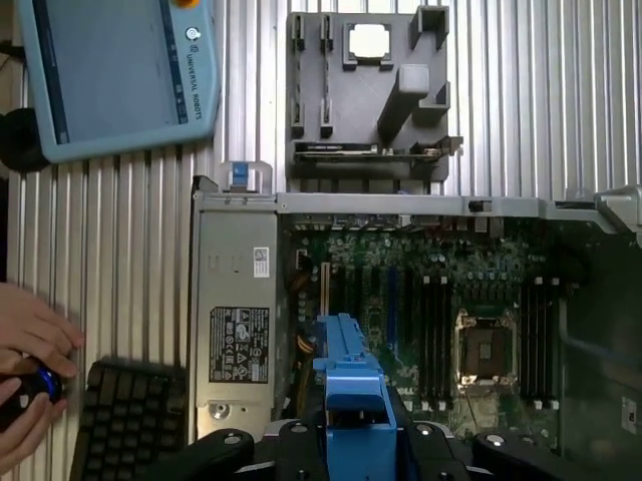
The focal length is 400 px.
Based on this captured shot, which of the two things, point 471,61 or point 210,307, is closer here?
point 210,307

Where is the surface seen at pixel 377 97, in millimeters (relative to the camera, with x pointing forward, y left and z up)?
(499, -73, 187)

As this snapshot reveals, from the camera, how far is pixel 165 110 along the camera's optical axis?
1.557 ft

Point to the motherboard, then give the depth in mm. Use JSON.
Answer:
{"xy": [430, 311], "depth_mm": 480}

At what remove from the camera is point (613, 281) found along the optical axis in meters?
0.399

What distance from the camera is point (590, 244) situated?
1.417 feet

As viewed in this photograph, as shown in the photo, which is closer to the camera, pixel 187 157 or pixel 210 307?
pixel 210 307

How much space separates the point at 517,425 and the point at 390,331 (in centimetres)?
19.5

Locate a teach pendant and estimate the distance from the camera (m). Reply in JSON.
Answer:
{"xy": [110, 71], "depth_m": 0.478}

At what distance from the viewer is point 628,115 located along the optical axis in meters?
0.510

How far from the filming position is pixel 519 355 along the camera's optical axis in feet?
1.572

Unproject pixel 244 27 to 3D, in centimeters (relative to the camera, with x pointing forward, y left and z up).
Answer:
(51.2, 9.9, 28.5)

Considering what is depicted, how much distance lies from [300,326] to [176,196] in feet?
0.745

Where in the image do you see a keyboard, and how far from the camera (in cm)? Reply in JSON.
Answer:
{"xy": [130, 411], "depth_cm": 46.1}

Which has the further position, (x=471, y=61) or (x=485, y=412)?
(x=471, y=61)

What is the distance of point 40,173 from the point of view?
0.506 m

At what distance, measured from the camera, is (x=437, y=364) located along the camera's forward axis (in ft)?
1.568

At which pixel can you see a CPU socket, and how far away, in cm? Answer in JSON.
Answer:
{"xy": [484, 348], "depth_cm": 47.9}

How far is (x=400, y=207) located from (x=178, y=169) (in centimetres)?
31.0

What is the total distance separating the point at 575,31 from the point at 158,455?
0.750 metres

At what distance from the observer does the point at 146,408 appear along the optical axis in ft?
1.517
